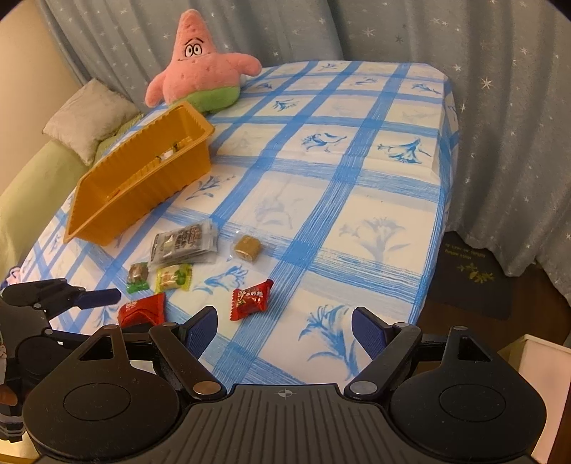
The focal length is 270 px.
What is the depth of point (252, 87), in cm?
55.2
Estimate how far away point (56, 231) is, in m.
0.461
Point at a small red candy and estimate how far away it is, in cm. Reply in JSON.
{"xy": [250, 299], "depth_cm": 20.8}
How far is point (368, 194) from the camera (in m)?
0.261
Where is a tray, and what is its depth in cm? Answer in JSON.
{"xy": [118, 211], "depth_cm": 31.9}
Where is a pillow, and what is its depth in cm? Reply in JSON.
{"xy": [89, 121], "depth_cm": 96.7}
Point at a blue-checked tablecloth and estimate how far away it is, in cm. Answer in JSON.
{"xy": [357, 200], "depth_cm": 26.0}
